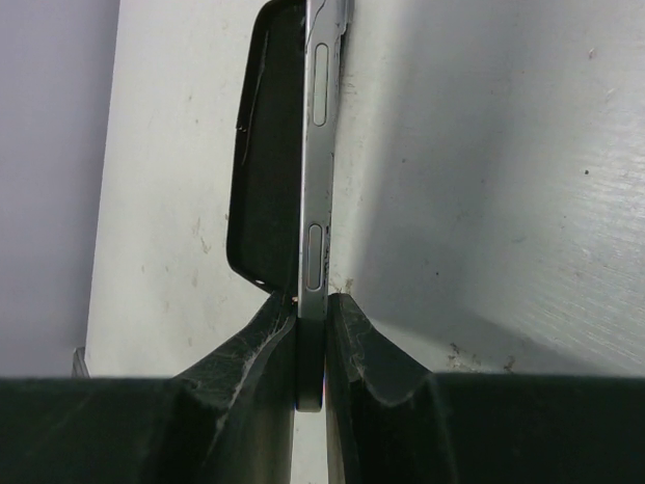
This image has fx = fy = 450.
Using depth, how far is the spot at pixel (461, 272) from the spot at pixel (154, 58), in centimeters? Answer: Somewhere around 39.9 cm.
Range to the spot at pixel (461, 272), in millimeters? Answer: Looks like 155 mm.
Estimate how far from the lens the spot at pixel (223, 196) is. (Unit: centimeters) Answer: Depth: 30.4 cm.
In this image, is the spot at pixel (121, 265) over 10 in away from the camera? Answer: Yes
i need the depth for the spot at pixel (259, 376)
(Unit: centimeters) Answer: The camera is 7.6 cm from the spot at pixel (259, 376).
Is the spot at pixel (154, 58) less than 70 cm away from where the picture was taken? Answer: Yes
